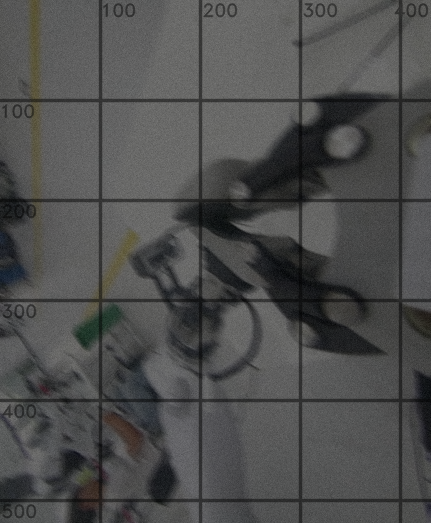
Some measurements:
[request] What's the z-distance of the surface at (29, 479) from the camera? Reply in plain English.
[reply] 1.95 m.
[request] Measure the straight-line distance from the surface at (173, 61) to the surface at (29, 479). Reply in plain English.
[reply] Roughly 3.05 m in a straight line.
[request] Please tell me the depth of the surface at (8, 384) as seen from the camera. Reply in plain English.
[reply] I'd say 4.90 m.
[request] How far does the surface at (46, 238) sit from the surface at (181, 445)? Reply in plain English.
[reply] My estimate is 3.69 m.
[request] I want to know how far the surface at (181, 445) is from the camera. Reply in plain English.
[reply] The surface at (181, 445) sits about 0.31 m away.
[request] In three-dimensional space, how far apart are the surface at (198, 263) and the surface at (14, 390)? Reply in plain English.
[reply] Around 6.91 m, point to point.
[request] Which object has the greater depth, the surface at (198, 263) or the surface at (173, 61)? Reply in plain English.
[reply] That would be the surface at (198, 263).
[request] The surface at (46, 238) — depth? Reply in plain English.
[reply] That's 2.96 m.
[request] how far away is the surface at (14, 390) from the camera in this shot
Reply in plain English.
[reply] Maybe 4.93 m.
